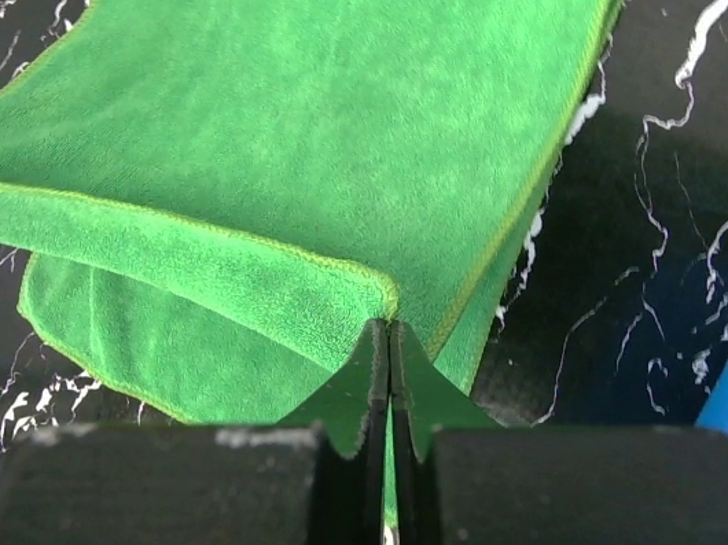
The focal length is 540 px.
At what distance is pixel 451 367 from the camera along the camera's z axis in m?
0.255

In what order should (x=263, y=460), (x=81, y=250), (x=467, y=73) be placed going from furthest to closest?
(x=467, y=73) > (x=81, y=250) > (x=263, y=460)

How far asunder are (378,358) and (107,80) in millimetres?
284

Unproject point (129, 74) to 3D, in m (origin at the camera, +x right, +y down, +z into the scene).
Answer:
(-0.135, -0.115, 0.316)

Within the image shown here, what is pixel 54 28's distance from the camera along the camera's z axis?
0.363 metres

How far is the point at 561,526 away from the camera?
30 millimetres

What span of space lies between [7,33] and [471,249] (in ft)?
1.169

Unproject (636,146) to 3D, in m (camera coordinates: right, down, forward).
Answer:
(0.125, -0.058, 0.238)

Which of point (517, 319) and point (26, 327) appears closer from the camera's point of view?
point (517, 319)

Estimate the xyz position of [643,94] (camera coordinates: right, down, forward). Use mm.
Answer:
(129, -82, 238)

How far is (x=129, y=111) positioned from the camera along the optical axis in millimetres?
308

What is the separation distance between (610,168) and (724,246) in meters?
0.059

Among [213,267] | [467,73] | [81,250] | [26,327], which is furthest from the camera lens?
[26,327]

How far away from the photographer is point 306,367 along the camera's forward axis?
278mm

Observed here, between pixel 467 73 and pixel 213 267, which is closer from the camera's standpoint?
pixel 213 267

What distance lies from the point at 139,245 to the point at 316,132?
0.108 metres

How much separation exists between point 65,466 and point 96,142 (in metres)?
0.308

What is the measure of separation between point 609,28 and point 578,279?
0.382 ft

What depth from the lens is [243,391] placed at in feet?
0.948

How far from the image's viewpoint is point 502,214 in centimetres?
24.4

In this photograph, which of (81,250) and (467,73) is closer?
(81,250)

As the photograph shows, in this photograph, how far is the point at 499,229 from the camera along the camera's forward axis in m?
0.244

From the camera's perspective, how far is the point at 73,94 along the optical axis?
315 millimetres
